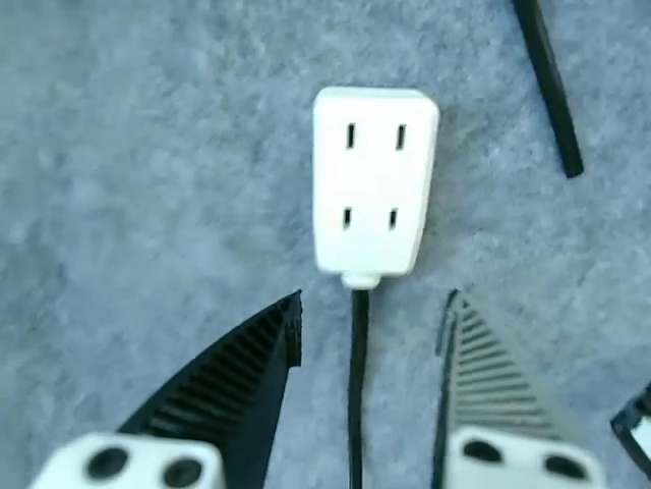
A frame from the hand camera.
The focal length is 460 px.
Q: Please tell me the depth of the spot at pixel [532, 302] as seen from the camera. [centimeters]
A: 15.5 cm.
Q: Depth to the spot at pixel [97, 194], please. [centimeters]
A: 14.1 cm.
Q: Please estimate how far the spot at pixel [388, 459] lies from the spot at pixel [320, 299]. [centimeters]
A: 8.1 cm.
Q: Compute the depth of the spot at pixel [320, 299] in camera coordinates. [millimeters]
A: 156 mm.
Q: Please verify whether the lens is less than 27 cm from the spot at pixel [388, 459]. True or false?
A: True.
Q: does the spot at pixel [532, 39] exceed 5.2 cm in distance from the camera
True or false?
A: True.
